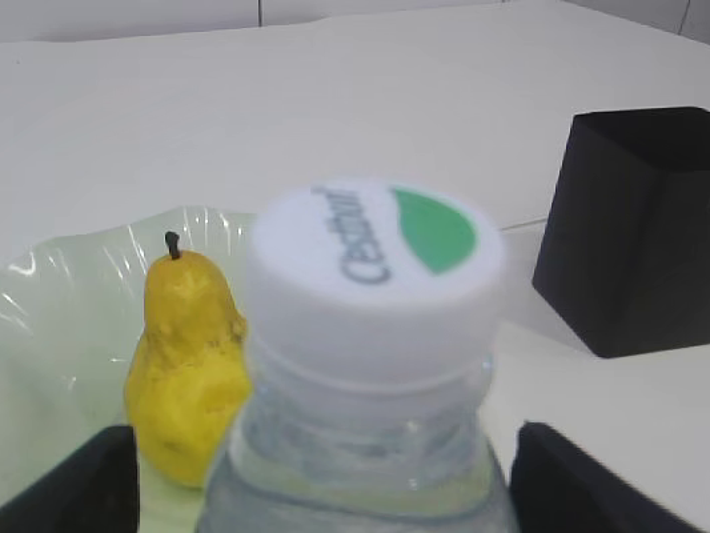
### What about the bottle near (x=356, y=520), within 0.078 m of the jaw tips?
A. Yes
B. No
A

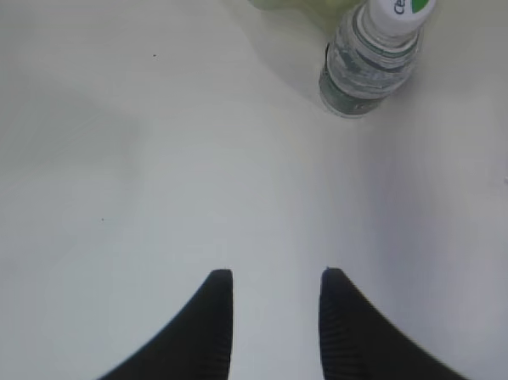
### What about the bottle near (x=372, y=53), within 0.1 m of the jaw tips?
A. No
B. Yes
A

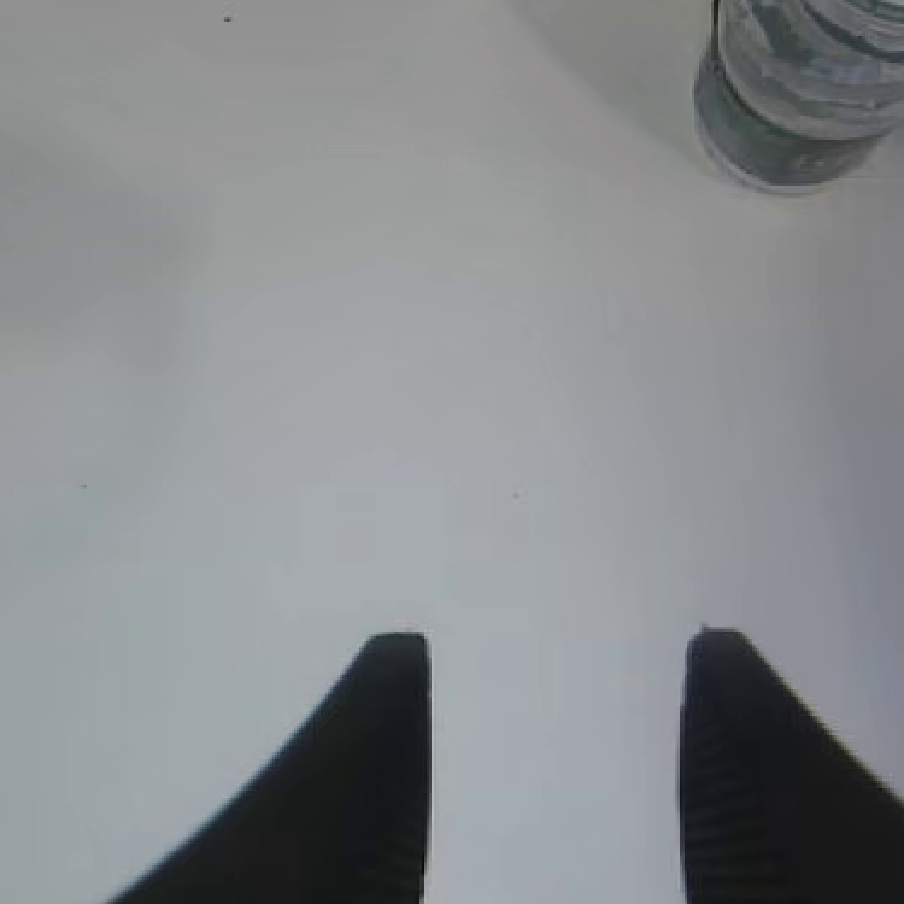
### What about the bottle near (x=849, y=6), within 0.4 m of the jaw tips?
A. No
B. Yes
B

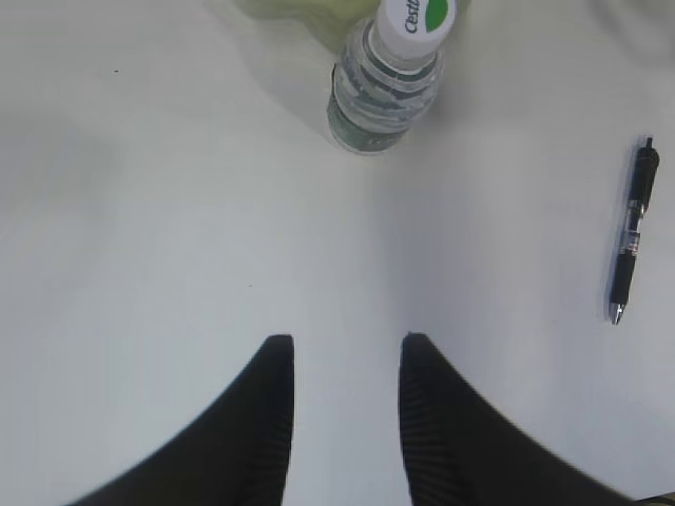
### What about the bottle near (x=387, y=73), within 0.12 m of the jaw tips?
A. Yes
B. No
B

